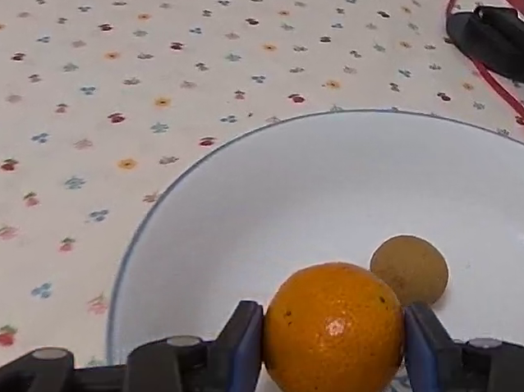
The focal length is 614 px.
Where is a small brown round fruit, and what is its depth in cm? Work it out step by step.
Position in the image: (411, 269)
Edges: (386, 239), (439, 299)
Size in pixels = √((439 - 386)² + (299 - 239)²) = 80 px
Real size ≈ 2.8 cm
Depth = focal length × real size / size in pixels = 614 × 2.8 / 80 = 21.5 cm
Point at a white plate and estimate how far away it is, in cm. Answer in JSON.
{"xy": [312, 189], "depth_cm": 22.6}
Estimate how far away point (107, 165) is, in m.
0.25
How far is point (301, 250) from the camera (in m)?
0.22
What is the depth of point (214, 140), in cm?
27.2
